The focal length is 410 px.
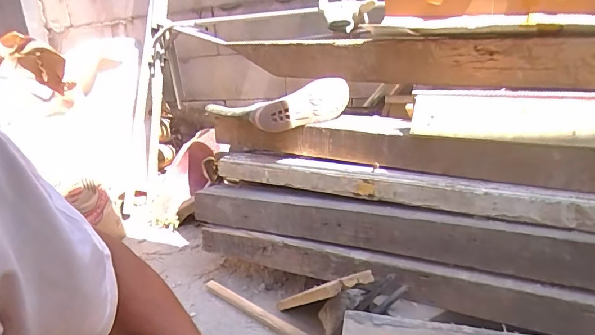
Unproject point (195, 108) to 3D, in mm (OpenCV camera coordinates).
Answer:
(-435, -252, 1767)

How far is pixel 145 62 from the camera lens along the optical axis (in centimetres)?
147.9

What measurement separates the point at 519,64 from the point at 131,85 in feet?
4.277

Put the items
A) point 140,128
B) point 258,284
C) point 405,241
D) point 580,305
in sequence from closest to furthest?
point 580,305 < point 405,241 < point 258,284 < point 140,128

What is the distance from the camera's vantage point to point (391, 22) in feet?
3.601

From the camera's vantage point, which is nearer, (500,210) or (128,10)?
(500,210)

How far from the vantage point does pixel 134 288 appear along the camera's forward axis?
422mm

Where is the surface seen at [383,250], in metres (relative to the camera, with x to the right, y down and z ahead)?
(0.179, 0.172, 0.857)

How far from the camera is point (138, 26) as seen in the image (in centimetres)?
163.8

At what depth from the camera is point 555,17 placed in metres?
0.968

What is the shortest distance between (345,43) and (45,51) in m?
0.846

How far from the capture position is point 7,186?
243 millimetres

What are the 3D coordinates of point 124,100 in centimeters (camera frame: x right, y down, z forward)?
(-66.0, -25.4, 157.4)

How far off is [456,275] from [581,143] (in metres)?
0.317

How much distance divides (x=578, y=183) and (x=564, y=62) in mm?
319

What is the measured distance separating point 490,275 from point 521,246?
0.251 feet

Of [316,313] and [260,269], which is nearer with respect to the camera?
[316,313]

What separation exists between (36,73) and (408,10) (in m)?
1.071

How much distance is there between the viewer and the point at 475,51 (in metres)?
1.002

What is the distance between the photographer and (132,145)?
1543mm

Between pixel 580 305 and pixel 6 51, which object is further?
pixel 6 51

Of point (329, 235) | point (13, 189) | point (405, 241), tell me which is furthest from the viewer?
point (329, 235)

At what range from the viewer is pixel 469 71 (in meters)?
1.033
